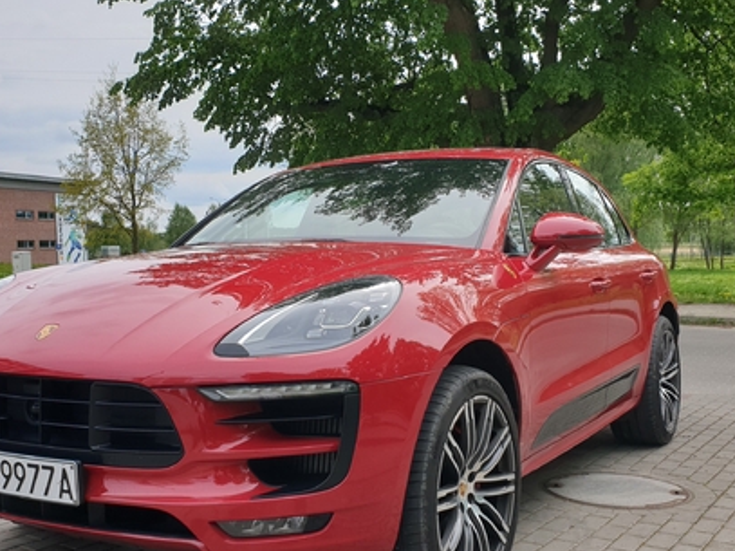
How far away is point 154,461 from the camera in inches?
103

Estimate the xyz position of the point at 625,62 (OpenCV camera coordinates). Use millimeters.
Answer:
(4099, -3392, 14832)

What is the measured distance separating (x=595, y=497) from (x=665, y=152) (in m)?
18.8

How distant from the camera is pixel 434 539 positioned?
284 centimetres

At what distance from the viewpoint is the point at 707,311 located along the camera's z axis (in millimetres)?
16075

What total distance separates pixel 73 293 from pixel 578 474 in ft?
9.95

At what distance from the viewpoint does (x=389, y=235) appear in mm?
3852

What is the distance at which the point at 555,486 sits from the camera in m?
4.77

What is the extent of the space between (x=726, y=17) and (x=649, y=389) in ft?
42.9

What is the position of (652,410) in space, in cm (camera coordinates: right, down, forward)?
(168, 80, 551)

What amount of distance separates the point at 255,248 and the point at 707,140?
53.6 feet

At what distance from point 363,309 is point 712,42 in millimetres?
16730

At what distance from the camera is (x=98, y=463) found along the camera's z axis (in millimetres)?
2652

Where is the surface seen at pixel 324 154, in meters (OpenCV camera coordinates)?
(-0.80, -2.23, 16.91)

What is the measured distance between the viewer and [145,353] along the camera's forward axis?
2664mm

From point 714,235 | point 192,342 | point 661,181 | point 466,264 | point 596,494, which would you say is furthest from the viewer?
point 714,235

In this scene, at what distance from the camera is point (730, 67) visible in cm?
1772

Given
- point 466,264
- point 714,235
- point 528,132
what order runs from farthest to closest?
point 714,235 > point 528,132 > point 466,264

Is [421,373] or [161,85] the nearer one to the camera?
[421,373]

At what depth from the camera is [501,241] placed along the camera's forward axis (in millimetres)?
3790

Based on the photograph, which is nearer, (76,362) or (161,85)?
(76,362)

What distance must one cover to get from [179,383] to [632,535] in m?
2.32

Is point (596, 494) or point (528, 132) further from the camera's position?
point (528, 132)
